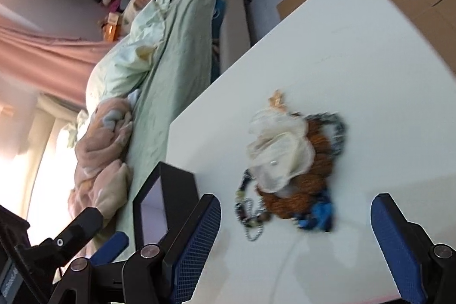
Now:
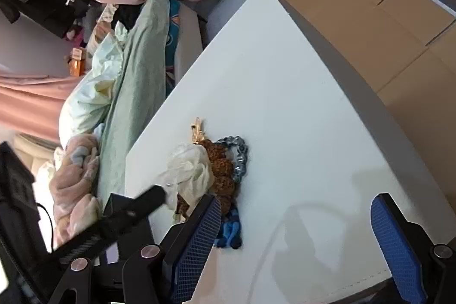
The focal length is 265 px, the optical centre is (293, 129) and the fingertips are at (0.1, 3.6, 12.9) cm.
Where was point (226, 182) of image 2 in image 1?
[325, 160]
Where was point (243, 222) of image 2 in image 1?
[337, 204]
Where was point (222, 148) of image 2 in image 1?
[317, 124]
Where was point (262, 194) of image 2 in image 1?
[364, 176]
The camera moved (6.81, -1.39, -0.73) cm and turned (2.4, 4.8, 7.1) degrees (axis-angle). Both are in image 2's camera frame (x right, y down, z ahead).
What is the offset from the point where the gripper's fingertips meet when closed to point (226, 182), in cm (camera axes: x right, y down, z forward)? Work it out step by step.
Same point in image 1: (325, 160)
Lens distortion: small
Without the rotation = (325, 160) rotated by (-2.4, -4.8, -7.1) degrees = (307, 168)
Disparity in x = 307 − 226 = 81 px
Pixels from centre = 307 − 293 = 14 px
Depth = (focal length × move right − pixels from centre × move ahead) ÷ disparity = (265 × 6.81 − 14 × (-0.73)) ÷ 81 = (1804.65 − (-10.22)) ÷ 81 = 1814.87 ÷ 81 = 22.4 cm
Right of the camera ≈ -5.8 cm
Down from the camera ≈ 4.6 cm
Offset = (right, down, depth) − fingertips = (-5.8, 4.6, 22.4) − (0.1, 3.6, 12.9) = (-5.9, 1.0, 9.5) cm
If I closed now, would that point be between the fingertips? no
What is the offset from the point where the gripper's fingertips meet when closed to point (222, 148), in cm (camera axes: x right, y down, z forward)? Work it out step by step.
Same point in image 1: (317, 124)
Lens distortion: small
Without the rotation = (317, 124) rotated by (-2.4, -4.8, -7.1) degrees = (295, 134)
Disparity in x = 295 − 222 = 73 px
Pixels from centre = 295 − 293 = 2 px
Depth = (focal length × move right − pixels from centre × move ahead) ÷ disparity = (265 × 6.81 − 2 × (-0.73)) ÷ 73 = (1804.65 − (-1.46)) ÷ 73 = 1806.11 ÷ 73 = 24.7 cm
Right of the camera ≈ -6.8 cm
Down from the camera ≈ 1.8 cm
Offset = (right, down, depth) − fingertips = (-6.8, 1.8, 24.7) − (0.1, 3.6, 12.9) = (-6.9, -1.8, 11.8) cm
If I closed now, would that point be between the fingertips? no
